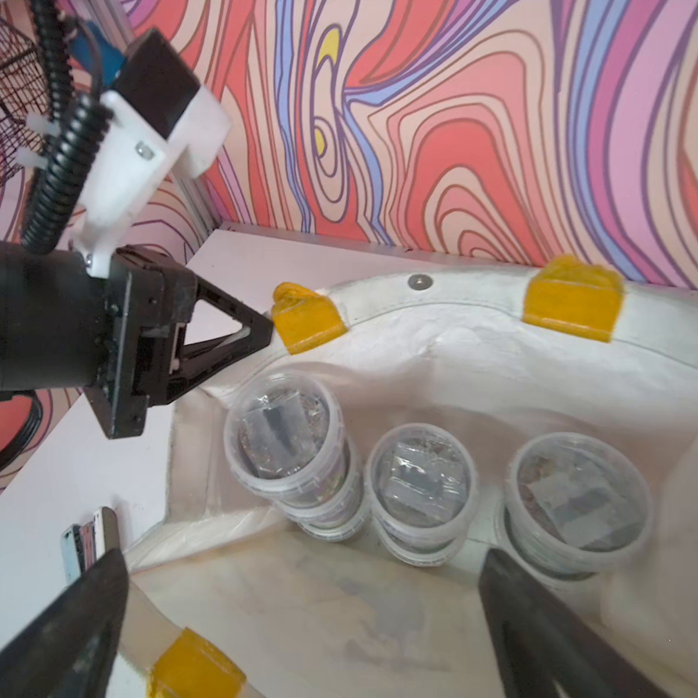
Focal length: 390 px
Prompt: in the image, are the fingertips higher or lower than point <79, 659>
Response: higher

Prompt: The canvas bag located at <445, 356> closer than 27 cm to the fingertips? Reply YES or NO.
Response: YES

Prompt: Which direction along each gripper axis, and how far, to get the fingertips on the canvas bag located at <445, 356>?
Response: 9.6 cm to the right, 3.7 cm down and 17.6 cm forward

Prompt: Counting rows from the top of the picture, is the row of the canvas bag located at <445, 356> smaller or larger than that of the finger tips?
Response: smaller

